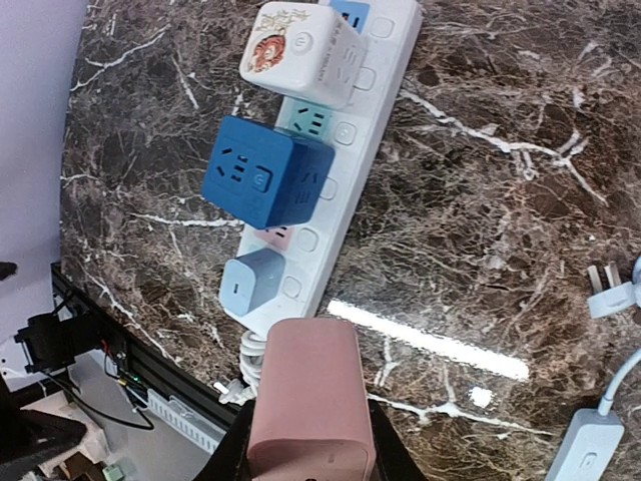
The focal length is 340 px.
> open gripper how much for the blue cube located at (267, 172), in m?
I'd put it at 0.08 m.
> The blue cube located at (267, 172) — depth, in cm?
Somewhere near 19 cm.
